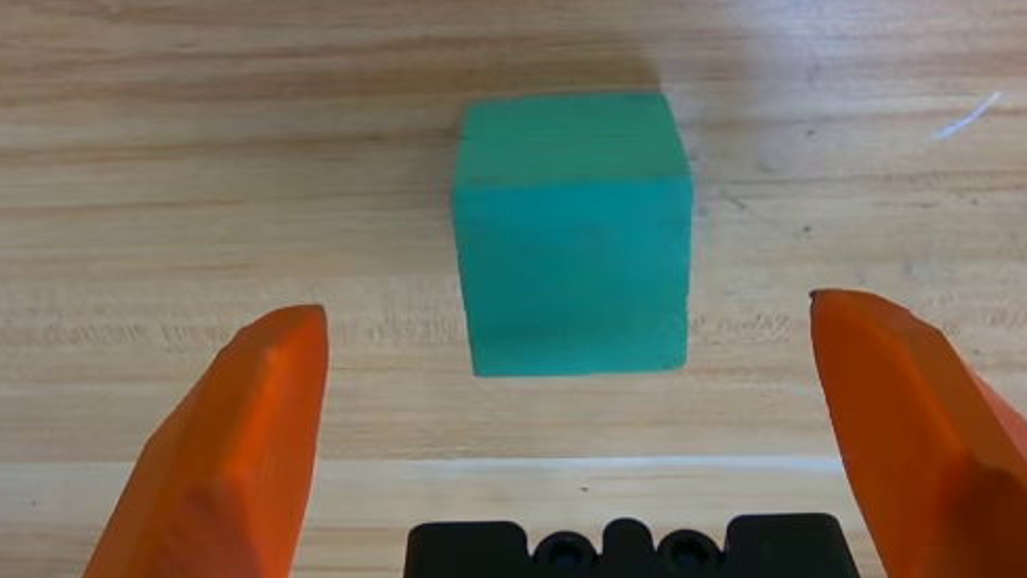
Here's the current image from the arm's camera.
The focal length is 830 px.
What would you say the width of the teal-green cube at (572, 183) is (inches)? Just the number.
1.5
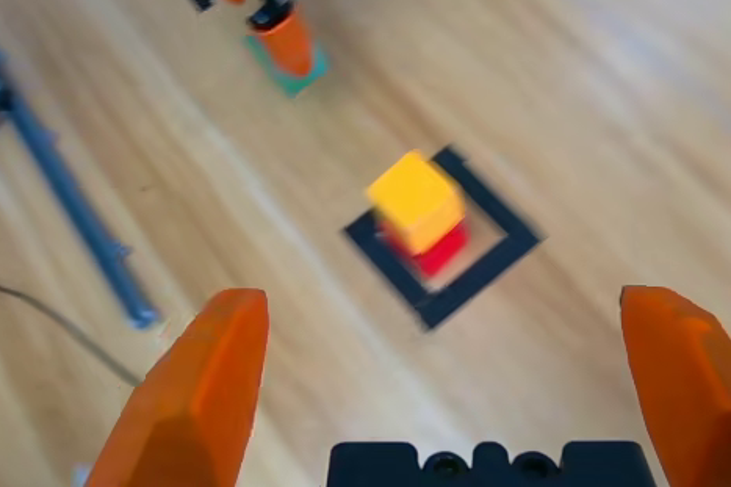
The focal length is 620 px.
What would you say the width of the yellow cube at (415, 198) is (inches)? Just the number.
1.7
